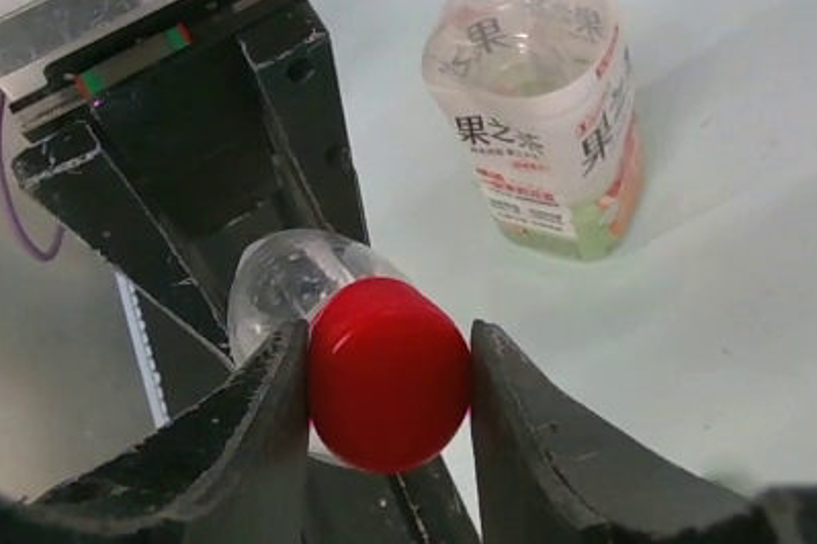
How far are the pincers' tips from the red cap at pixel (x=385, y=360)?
1.5 centimetres
